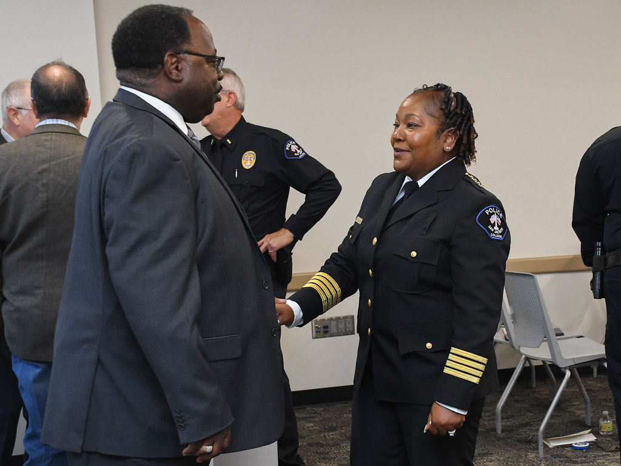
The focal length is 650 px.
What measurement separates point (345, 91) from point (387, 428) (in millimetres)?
2887

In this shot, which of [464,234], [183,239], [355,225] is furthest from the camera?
[355,225]

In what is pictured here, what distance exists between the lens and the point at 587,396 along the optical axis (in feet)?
12.5

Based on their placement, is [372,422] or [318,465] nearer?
[372,422]

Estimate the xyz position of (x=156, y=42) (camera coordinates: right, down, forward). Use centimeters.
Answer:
(-35, -43, 147)

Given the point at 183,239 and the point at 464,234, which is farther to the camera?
the point at 464,234

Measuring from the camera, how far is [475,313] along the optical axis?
1.84 m

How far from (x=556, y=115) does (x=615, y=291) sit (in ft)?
8.18

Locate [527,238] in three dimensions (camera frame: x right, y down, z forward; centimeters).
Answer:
(161, 4, 483)

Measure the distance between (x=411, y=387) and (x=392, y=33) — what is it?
125 inches

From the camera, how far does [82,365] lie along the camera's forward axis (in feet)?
4.55

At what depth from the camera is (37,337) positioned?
7.75 feet

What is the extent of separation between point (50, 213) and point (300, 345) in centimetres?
242

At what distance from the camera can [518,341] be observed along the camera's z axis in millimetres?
3789

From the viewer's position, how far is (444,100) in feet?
6.72

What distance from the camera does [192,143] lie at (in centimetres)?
148

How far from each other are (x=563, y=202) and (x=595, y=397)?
1.42 metres

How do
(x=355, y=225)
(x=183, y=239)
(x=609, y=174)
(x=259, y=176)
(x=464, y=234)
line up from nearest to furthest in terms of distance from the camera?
1. (x=183, y=239)
2. (x=464, y=234)
3. (x=355, y=225)
4. (x=609, y=174)
5. (x=259, y=176)

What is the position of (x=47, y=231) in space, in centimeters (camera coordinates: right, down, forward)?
(-94, 0, 233)

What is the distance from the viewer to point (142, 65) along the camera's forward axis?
4.86 ft

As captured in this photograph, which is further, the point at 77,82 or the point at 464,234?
the point at 77,82

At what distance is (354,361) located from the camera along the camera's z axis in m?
4.51

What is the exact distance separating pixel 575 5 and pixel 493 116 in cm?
105
